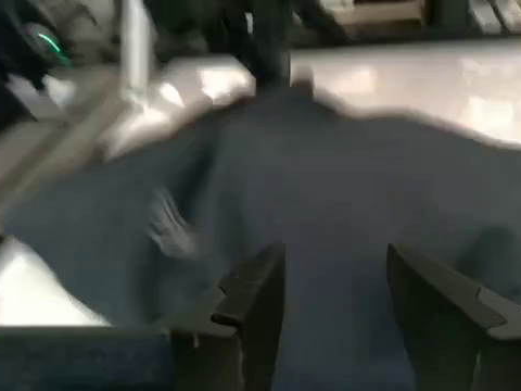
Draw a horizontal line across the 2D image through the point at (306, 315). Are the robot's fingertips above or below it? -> above
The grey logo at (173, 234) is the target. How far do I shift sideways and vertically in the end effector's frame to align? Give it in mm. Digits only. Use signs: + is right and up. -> (-86, -38)
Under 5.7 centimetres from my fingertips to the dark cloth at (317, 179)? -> no
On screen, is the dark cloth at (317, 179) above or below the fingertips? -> above
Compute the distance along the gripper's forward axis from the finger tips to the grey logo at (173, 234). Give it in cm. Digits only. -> 9.1
